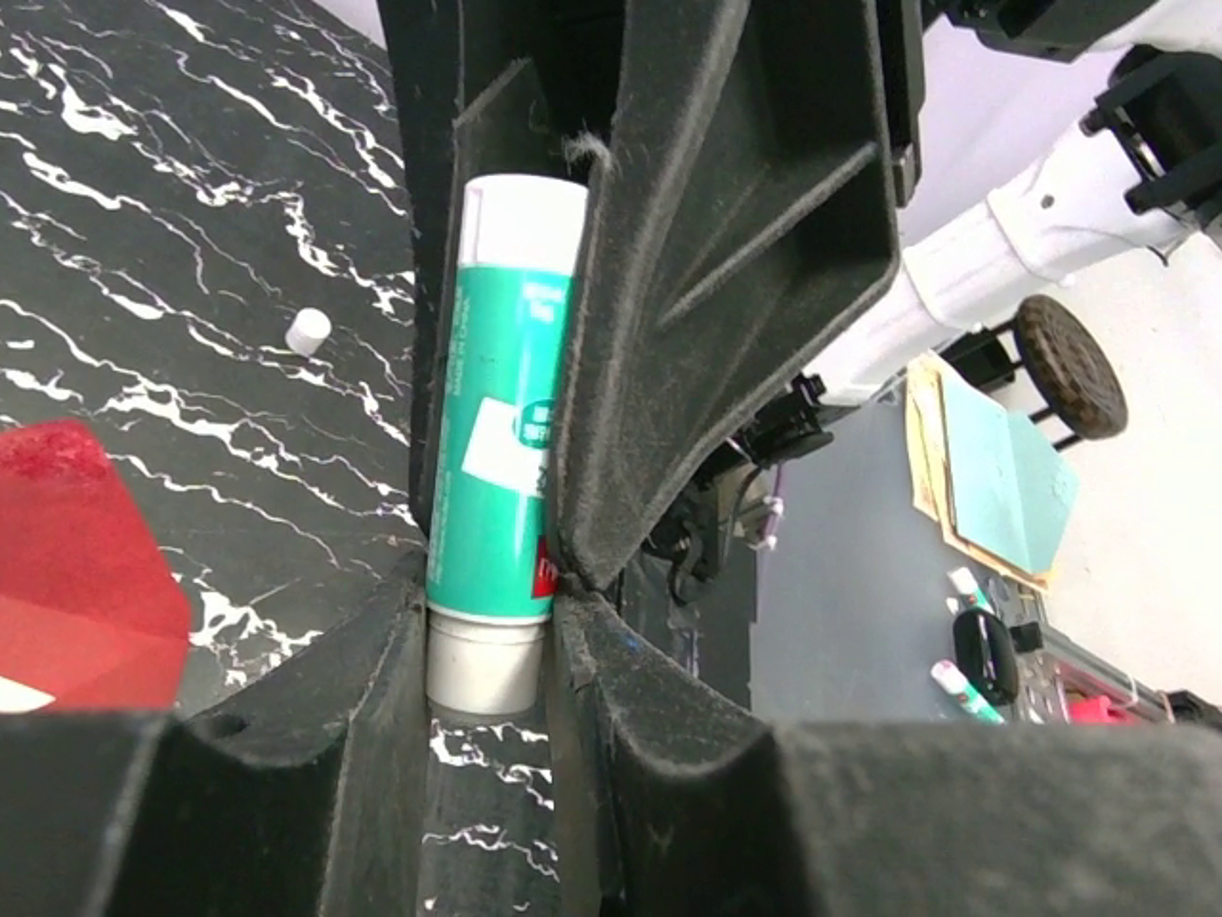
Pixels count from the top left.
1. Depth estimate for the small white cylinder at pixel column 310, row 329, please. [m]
0.483m.
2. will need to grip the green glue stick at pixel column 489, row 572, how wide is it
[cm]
That'd be about 1.5cm.
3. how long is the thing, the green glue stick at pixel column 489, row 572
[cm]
My estimate is 7.4cm.
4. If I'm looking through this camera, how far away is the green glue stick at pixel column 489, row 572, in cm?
I'd estimate 11.4cm.
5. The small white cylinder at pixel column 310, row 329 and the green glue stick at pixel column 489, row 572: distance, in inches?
~15.6in
